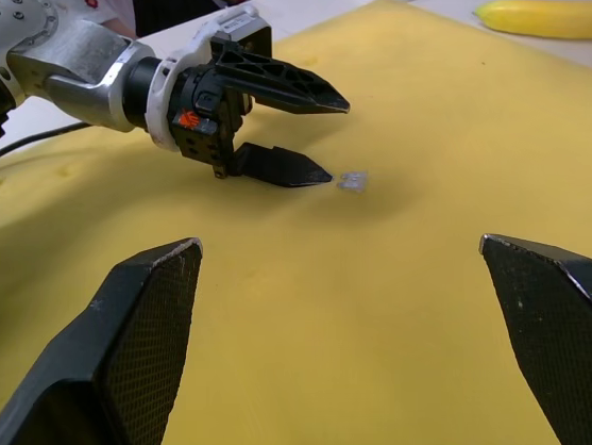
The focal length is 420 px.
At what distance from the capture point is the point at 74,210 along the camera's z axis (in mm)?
303

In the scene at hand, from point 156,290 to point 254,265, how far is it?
0.564ft

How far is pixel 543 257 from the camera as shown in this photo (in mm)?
77

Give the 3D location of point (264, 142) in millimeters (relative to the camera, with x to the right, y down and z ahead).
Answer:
(-25, -63, 330)

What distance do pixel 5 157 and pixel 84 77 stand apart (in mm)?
171

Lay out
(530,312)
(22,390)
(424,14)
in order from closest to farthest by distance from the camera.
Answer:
1. (22,390)
2. (530,312)
3. (424,14)

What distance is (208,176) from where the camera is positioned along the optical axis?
0.31 metres

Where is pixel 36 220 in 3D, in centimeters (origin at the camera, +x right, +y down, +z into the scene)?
(-18.6, -0.1, 30.3)

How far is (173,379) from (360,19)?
0.51m

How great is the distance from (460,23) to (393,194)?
303 millimetres

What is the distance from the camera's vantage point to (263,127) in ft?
1.13

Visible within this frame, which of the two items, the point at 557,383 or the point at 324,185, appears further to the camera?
the point at 324,185

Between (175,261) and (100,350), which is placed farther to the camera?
(175,261)

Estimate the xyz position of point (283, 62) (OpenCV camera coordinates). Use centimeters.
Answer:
(-0.8, -9.4, 24.5)

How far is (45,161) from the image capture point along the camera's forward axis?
0.35 m

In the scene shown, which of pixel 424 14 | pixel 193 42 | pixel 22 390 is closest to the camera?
pixel 22 390

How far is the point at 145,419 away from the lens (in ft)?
0.22

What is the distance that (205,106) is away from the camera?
24.4 centimetres

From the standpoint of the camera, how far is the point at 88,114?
0.899ft

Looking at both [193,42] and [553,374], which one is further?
[193,42]

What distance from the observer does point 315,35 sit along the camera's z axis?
480 mm

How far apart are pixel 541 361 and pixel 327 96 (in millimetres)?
193

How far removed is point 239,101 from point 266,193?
6.3cm
